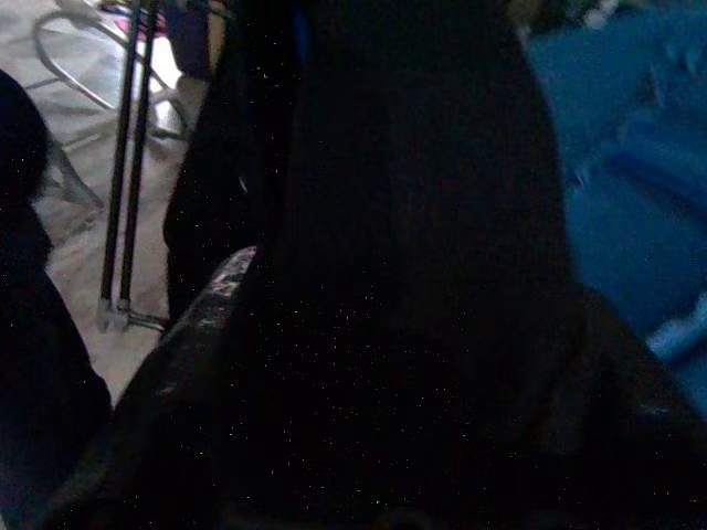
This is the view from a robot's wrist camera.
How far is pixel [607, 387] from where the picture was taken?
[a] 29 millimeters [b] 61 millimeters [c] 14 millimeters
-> b
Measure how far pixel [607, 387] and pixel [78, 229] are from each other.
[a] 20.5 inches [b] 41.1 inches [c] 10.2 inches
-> b
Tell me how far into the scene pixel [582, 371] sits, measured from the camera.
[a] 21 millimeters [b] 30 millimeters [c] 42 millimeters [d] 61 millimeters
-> d
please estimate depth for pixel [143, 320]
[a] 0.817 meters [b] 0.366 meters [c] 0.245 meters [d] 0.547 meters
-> a
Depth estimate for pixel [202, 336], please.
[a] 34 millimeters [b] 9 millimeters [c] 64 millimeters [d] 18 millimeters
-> c
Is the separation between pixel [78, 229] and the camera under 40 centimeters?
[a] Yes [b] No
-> b
